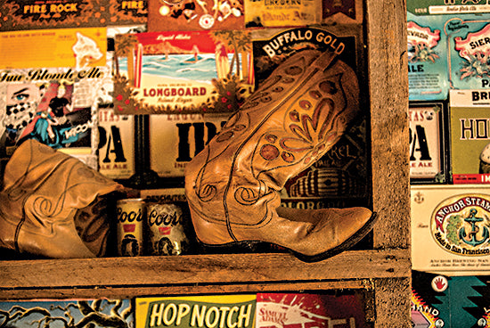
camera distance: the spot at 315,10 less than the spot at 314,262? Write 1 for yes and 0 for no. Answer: 0
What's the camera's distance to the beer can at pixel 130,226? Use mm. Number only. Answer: 1008
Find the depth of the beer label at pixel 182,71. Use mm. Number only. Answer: 1159
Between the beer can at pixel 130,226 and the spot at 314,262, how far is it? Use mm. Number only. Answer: 295
